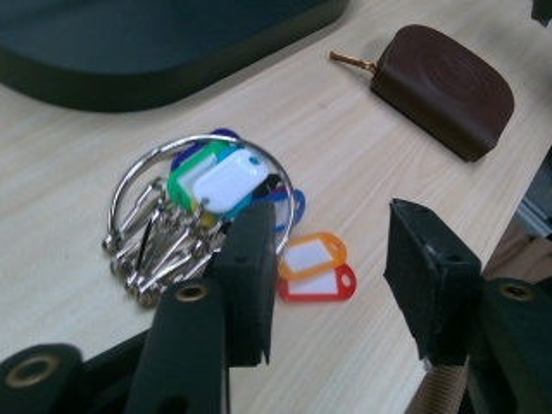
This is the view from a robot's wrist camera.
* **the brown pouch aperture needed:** 10.1cm
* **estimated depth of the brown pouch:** 26.6cm
